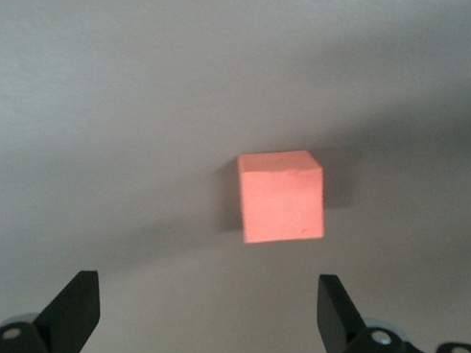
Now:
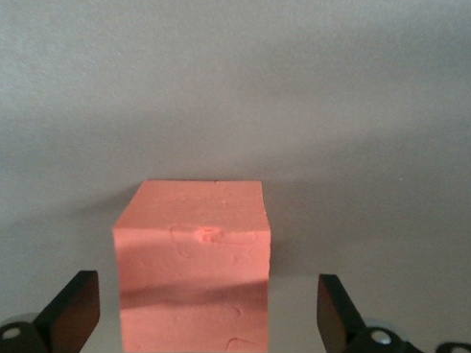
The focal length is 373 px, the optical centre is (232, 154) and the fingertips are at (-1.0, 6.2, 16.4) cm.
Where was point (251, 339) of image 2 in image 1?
[314, 229]
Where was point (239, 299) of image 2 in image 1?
[307, 206]
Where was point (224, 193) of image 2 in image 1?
[290, 156]
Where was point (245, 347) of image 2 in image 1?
[310, 234]
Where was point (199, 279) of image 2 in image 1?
[286, 196]
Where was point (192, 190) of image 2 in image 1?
[270, 156]
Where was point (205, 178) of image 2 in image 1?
[275, 151]
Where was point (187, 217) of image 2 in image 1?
[277, 166]
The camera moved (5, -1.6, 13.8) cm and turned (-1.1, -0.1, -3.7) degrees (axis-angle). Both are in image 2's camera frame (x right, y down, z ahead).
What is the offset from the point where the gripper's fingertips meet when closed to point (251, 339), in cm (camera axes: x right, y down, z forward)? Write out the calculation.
In image 1: (314, 229)
Lens distortion: small
With the camera's turn undone = (314, 229) rotated by (1.1, 0.1, 3.7) degrees = (310, 227)
Disparity in y = 227 - 339 = -112 px
Pixels from centre = 227 - 154 = 73 px
Depth = (focal length * move down - pixels from centre * move ahead) / disparity = (373 * (-1.6) - 73 * 13.8) / (-112) = (-596.8 - 1007.4) / (-112) = -1604.2 / (-112) = 14.3 cm
Right of the camera = (x - centre x) * depth / focal length = (251 - 232) * 14.3 / 373 = 0.7 cm
Down from the camera = (y - centre y) * depth / focal length = (339 - 154) * 14.3 / 373 = 7.1 cm
From the fingertips = (right, down, depth) - fingertips = (0.7, 7.1, 14.3) - (-1.0, 6.2, 16.4) = (1.7, 0.9, -2.1) cm
Is that point where the fingertips would close? yes
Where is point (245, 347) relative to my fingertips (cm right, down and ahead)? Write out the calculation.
In image 1: (310, 234)
Lens distortion: small
With the camera's turn undone = (310, 234) rotated by (1.1, 0.1, 3.7) degrees = (305, 231)
Disparity in y = 231 - 347 = -116 px
Pixels from centre = 231 - 154 = 77 px
Depth = (focal length * move down - pixels from centre * move ahead) / disparity = (373 * (-1.6) - 77 * 13.8) / (-116) = (-596.8 - 1062.6) / (-116) = -1659.4 / (-116) = 14.3 cm
Right of the camera = (x - centre x) * depth / focal length = (245 - 232) * 14.3 / 373 = 0.5 cm
Down from the camera = (y - centre y) * depth / focal length = (347 - 154) * 14.3 / 373 = 7.4 cm
From the fingertips = (right, down, depth) - fingertips = (0.5, 7.4, 14.3) - (-1.0, 6.2, 16.4) = (1.5, 1.2, -2.1) cm
Is that point where the fingertips would close? maybe
